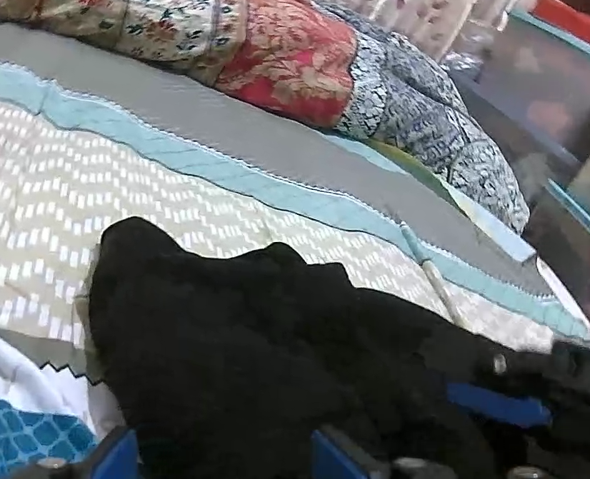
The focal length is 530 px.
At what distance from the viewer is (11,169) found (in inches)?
13.12

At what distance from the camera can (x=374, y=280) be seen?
49.7 centimetres

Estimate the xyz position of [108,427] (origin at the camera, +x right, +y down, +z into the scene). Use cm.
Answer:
(-8.1, 8.1, 21.2)

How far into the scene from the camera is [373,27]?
1.103 metres

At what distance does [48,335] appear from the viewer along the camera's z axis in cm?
23.5

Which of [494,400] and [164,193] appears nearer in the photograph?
[494,400]

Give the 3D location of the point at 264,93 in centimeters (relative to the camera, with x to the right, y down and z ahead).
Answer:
(-4.2, -22.1, 78.8)

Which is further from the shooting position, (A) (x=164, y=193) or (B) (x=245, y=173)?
(B) (x=245, y=173)

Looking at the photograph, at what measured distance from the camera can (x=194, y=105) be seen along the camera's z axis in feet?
2.145

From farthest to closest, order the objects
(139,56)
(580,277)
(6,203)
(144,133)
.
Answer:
(580,277) → (139,56) → (144,133) → (6,203)

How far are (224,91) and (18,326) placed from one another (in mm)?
605

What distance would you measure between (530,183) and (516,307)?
2.020 feet

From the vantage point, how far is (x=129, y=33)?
656mm

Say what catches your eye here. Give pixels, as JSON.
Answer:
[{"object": "black pants", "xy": [261, 353]}]

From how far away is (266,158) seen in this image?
24.97 inches

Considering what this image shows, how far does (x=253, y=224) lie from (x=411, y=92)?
2.030 ft

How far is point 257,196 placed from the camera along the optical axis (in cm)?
53.0

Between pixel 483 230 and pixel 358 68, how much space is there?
0.345 m
